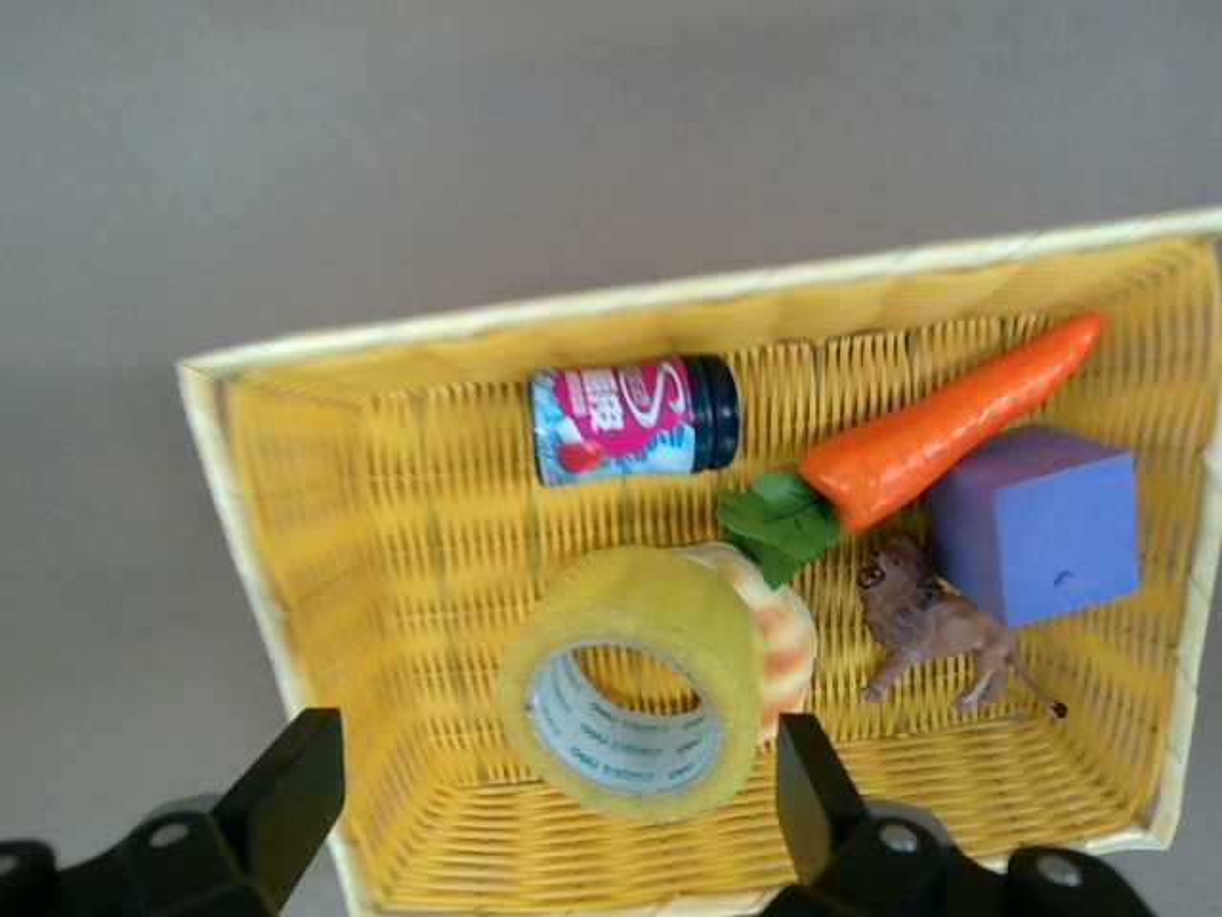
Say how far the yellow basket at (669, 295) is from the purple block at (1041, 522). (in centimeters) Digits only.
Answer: 17.8
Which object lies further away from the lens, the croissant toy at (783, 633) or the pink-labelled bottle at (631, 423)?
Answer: croissant toy
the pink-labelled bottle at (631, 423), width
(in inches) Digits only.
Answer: 1.7
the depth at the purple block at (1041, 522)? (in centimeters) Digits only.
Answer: 29.5
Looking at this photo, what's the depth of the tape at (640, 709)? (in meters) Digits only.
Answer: 0.380
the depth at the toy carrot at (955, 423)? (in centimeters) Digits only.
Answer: 30.9
